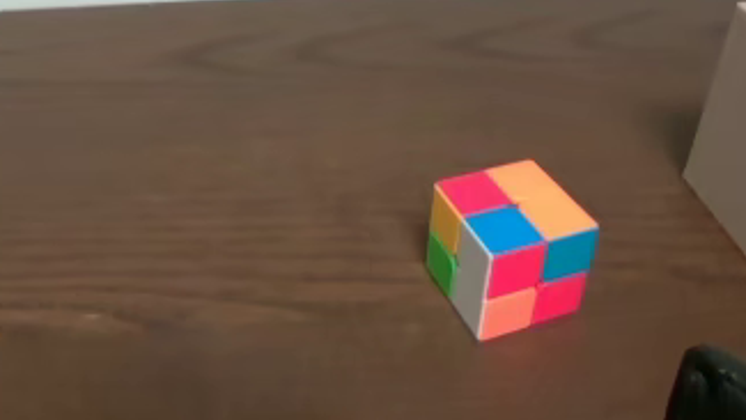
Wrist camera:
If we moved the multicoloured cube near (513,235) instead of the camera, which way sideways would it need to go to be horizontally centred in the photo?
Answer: left
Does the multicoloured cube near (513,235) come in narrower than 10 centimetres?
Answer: yes
